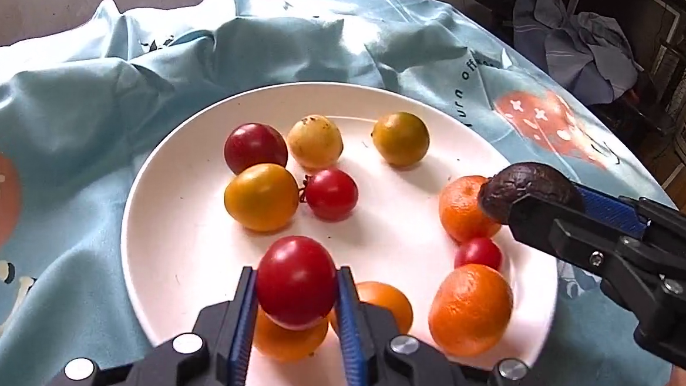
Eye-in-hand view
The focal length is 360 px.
In camera coordinates, the plate has a depth of 7.5in.
The estimated width of the red cherry tomato located at (295, 279) is 1.0in.
